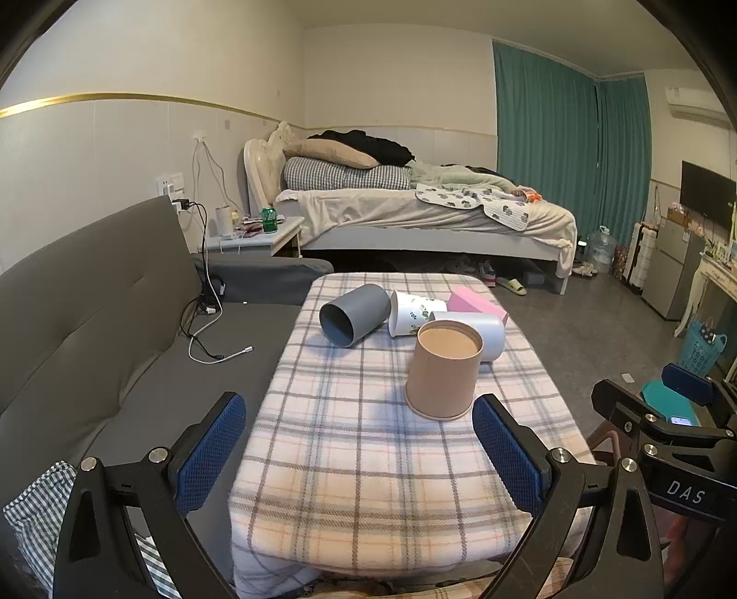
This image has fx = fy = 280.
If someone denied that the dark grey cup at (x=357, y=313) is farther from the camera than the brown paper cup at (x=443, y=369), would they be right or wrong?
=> Wrong.
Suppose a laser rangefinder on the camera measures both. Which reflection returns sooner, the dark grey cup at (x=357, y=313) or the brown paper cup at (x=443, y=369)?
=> The brown paper cup.
